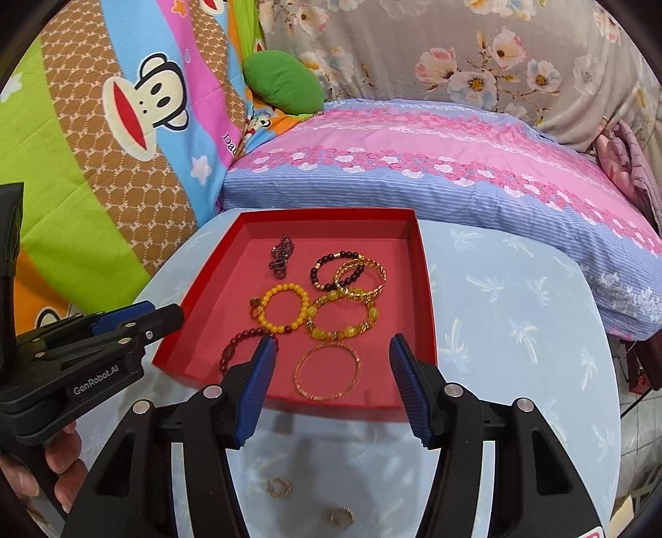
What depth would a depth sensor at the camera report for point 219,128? 0.458 m
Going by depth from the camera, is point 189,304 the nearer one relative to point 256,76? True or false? true
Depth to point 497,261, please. 0.287 m
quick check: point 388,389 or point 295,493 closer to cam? point 295,493
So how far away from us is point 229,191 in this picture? 0.494 m
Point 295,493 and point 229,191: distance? 0.529 m
